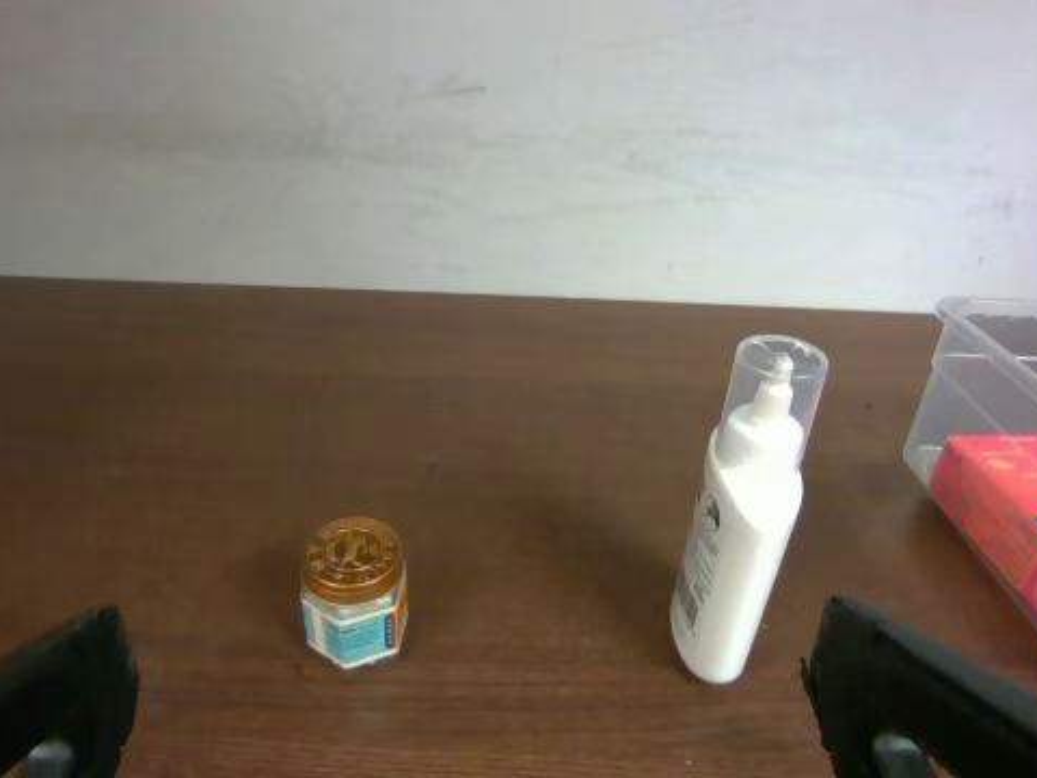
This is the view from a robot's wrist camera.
the small gold-lidded jar length ... 6.0 cm.
distance the white bottle @ (752, 487) to the small gold-lidded jar @ (355, 604) ... 15.1 cm.
viewer distance to the white bottle ... 23.9 cm.
width across the small gold-lidded jar ... 4.0 cm.
width of the white bottle ... 3.3 cm.
